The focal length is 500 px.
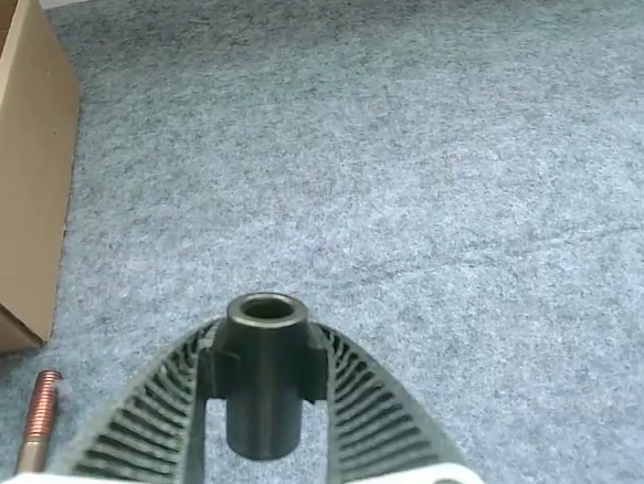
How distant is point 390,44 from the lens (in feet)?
1.08

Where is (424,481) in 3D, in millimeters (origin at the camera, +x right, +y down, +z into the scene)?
(15, 35, 76)

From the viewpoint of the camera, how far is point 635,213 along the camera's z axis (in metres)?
0.24

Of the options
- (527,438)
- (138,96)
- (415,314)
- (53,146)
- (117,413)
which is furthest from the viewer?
(138,96)

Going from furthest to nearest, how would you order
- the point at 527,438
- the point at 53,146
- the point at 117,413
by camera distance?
1. the point at 53,146
2. the point at 527,438
3. the point at 117,413

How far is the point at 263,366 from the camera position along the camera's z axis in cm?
11.1

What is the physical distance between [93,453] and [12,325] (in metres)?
0.15

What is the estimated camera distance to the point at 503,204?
0.25 meters

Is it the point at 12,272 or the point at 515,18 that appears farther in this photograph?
the point at 515,18

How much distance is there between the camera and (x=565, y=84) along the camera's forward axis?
297mm

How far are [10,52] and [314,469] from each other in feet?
0.74

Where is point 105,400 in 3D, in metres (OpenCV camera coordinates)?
(-0.087, 0.064, 0.202)

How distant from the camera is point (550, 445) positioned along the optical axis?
7.32 inches

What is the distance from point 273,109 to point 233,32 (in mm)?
90

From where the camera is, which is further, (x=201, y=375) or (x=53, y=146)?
(x=53, y=146)

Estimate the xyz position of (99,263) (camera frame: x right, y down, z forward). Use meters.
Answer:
(-0.108, 0.010, 0.242)

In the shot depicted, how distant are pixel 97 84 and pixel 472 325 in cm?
27.3

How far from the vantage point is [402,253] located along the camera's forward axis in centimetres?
23.7

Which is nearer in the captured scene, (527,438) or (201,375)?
(201,375)

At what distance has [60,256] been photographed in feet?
0.80

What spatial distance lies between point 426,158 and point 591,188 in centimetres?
8.1

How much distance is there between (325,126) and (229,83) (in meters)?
0.07

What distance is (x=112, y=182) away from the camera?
27.2 centimetres
